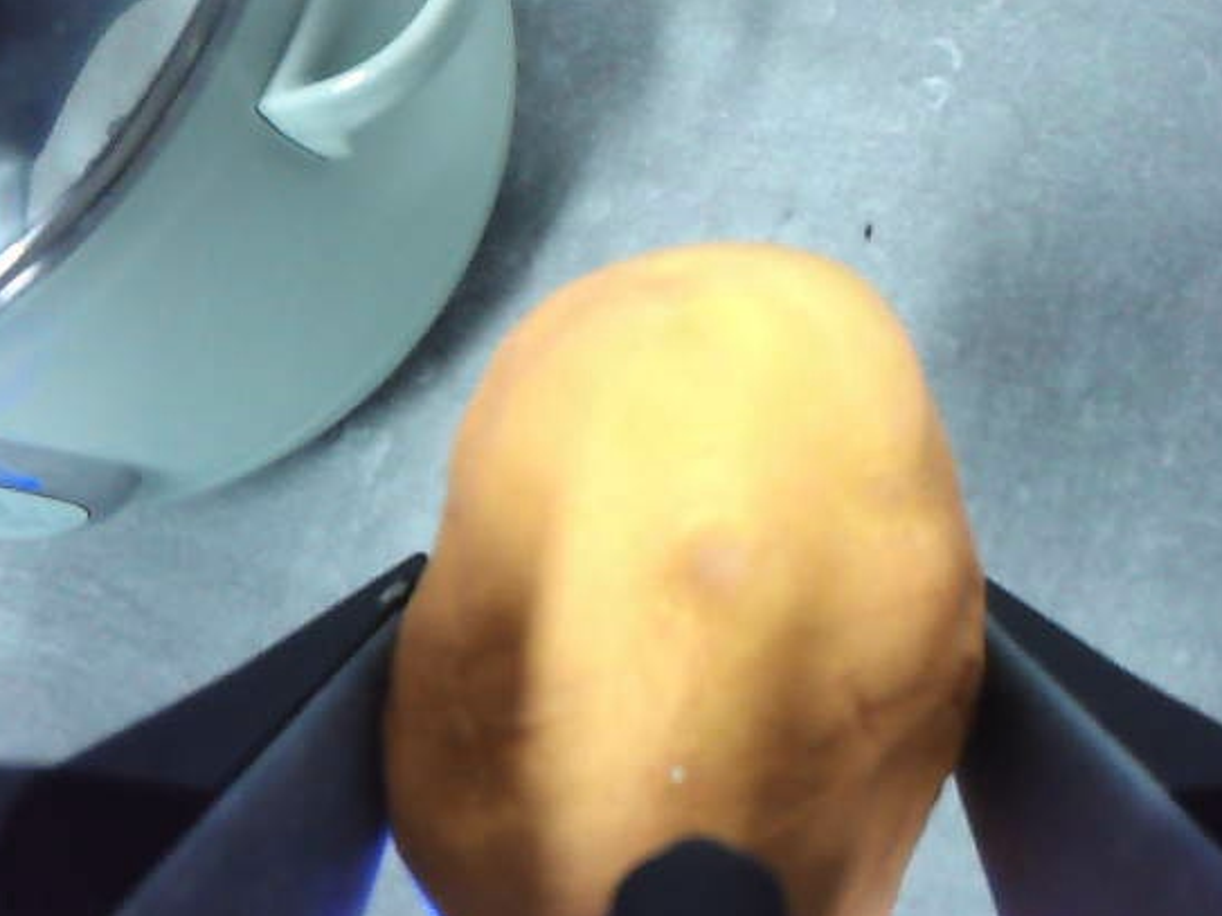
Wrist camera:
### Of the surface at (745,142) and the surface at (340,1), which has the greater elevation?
the surface at (340,1)

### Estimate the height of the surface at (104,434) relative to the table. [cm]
8.5 cm

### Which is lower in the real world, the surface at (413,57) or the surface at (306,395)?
the surface at (306,395)

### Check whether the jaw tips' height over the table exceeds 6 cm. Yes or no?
yes

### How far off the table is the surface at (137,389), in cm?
9.2 cm

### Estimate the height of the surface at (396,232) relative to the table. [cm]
6.5 cm

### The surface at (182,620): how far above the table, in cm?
0.0 cm

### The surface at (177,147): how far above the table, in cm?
12.9 cm

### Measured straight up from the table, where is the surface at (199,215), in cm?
11.7 cm

